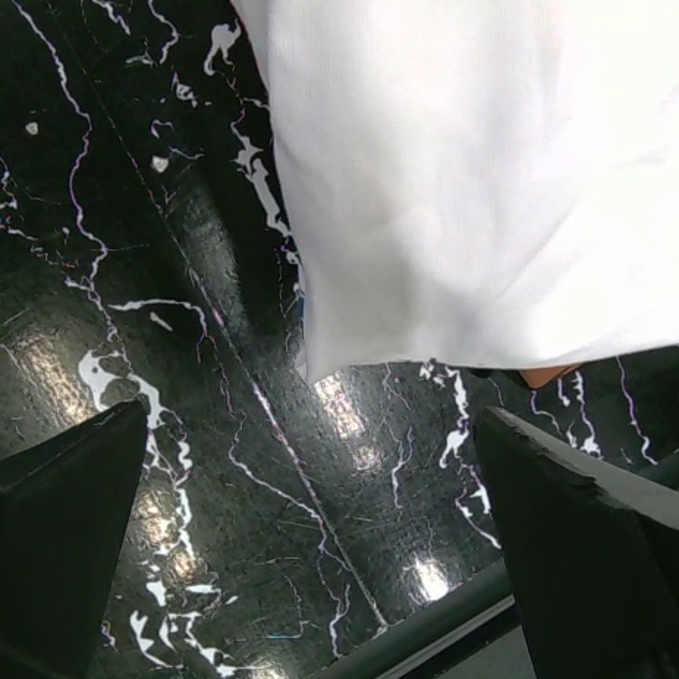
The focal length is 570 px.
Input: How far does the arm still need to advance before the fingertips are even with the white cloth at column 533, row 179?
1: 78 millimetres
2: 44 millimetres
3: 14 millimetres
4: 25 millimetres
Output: 2
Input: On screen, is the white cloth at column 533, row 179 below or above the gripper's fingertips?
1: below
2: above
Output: 2
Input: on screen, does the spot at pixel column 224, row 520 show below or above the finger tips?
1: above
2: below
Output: 2
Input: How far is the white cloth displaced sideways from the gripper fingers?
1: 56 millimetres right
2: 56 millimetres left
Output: 1
